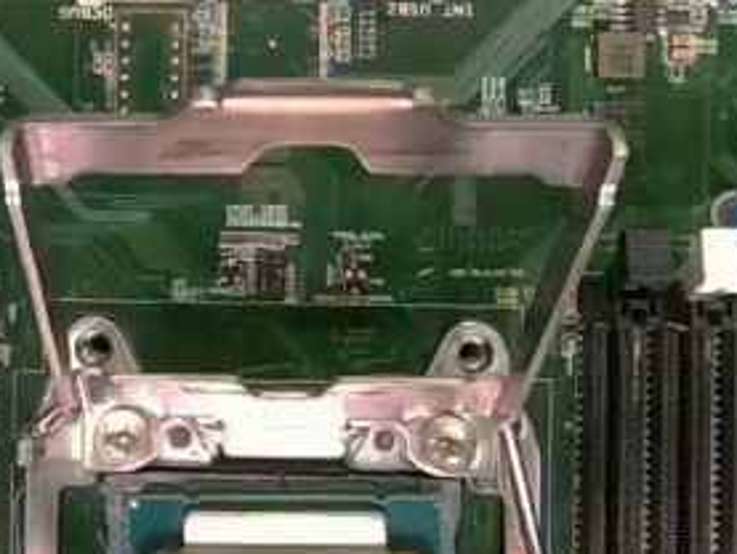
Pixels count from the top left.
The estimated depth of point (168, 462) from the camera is 5.9 inches.
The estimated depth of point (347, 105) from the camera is 4.0 inches.
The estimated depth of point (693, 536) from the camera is 6.4 inches.
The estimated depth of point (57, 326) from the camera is 6.0 inches.
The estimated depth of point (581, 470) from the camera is 6.4 inches.
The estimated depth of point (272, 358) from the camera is 6.2 inches.
